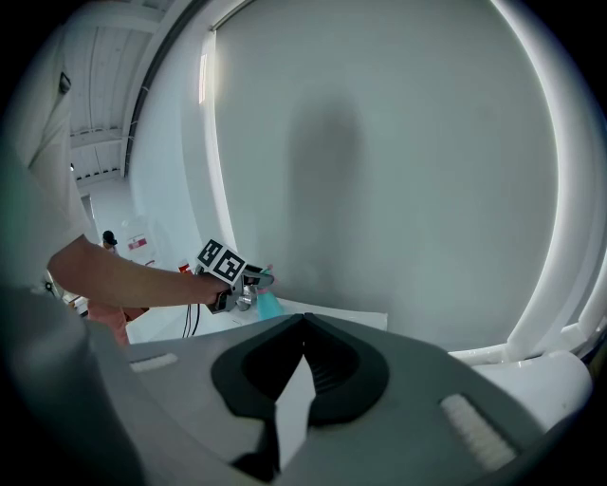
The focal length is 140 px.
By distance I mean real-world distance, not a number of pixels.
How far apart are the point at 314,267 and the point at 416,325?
1.675 ft

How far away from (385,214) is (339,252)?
8.07 inches

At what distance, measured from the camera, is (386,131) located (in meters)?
0.32

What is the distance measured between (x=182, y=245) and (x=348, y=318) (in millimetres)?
1016

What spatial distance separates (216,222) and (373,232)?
73.0cm

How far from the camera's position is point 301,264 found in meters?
0.60

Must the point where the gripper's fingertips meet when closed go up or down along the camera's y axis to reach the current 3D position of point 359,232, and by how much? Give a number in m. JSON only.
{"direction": "up", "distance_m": 0.090}

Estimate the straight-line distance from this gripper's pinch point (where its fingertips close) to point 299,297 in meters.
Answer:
0.61

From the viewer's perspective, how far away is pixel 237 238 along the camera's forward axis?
2.399ft

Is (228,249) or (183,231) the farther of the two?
(183,231)

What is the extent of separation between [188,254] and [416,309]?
48.59 inches

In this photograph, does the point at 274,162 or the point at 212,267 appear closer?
the point at 212,267

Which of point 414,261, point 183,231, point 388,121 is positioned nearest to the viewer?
point 388,121

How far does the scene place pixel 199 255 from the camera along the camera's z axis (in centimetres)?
26.7

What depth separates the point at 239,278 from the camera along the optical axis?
296 millimetres

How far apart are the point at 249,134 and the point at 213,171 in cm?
28.9

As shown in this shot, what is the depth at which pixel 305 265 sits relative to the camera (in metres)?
0.59

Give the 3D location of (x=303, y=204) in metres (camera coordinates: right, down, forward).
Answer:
(-0.004, -0.140, 0.508)

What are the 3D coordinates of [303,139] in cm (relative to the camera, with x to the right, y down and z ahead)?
(-0.3, -35.2, 42.4)

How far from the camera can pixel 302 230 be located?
21.46 inches

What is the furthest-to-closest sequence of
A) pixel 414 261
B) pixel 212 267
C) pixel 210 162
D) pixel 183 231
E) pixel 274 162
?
pixel 183 231 > pixel 210 162 > pixel 274 162 > pixel 414 261 > pixel 212 267

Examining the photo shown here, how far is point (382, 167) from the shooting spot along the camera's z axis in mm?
361

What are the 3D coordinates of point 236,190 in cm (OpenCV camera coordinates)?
(-32.0, -25.1, 62.3)

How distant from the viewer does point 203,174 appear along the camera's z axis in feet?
1.93

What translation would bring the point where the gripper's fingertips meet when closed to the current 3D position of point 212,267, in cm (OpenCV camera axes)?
(-17.1, -0.6, 14.6)

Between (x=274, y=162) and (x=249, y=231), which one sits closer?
(x=274, y=162)

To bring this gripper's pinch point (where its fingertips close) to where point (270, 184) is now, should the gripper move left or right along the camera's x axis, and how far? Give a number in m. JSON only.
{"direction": "left", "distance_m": 0.124}
